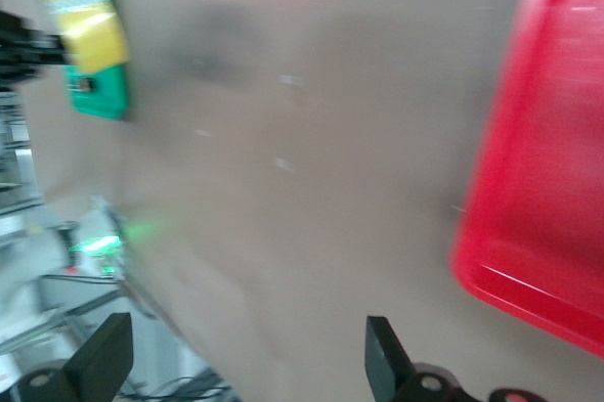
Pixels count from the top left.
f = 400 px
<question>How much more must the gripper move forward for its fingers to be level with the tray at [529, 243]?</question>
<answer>0.24 metres.</answer>
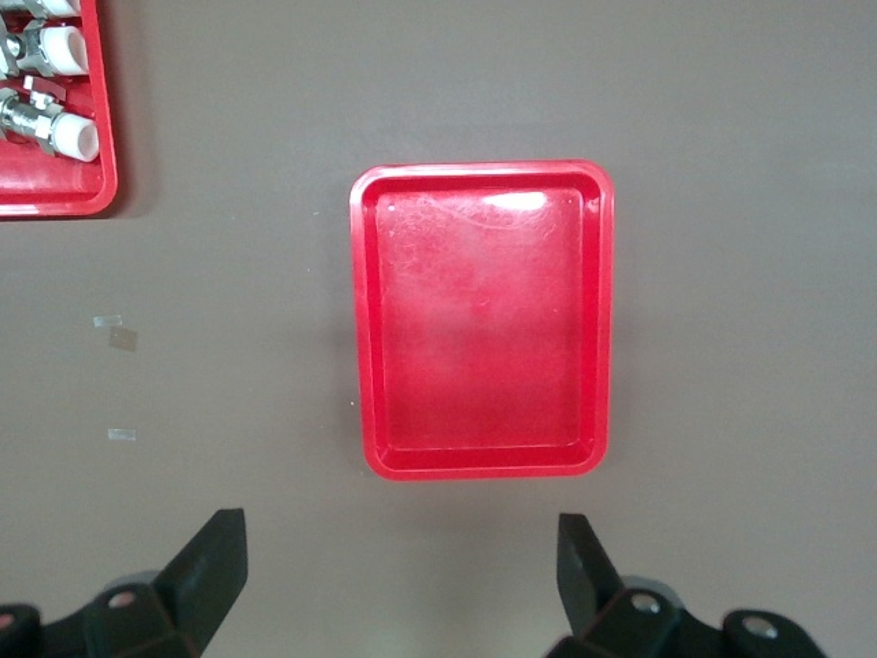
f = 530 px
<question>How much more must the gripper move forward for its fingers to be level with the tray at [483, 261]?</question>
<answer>0.42 metres.</answer>
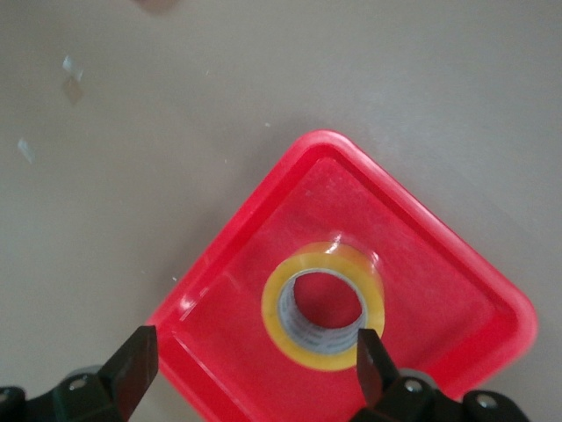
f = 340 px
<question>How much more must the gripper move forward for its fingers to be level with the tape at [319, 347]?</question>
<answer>0.15 metres.</answer>
